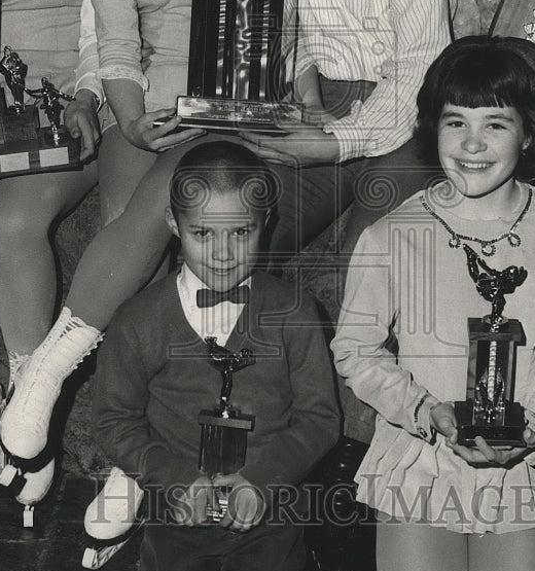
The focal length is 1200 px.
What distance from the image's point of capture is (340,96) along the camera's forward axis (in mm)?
3253

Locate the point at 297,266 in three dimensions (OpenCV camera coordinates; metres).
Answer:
(0.08, -0.05, 3.36)

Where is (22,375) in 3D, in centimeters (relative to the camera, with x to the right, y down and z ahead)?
(-64, 23, 319)

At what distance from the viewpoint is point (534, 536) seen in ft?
9.30

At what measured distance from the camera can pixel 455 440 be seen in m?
2.69

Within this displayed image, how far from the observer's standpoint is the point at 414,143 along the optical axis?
3.07 meters

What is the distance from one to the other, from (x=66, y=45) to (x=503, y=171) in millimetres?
1330

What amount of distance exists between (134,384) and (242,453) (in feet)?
0.98

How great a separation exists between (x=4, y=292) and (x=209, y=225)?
862 mm

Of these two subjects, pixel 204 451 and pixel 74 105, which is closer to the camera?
pixel 204 451

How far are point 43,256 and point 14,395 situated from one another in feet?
1.32

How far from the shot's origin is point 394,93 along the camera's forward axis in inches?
122

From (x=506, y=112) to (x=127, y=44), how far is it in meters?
1.04

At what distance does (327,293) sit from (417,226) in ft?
2.13

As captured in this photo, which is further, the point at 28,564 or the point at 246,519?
the point at 28,564

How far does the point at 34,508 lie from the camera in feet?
11.4

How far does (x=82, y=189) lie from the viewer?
3.34m

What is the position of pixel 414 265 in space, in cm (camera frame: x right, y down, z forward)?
(34, -5, 280)

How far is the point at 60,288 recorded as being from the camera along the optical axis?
3.51 meters

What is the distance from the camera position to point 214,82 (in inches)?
118

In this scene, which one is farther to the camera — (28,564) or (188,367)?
(28,564)
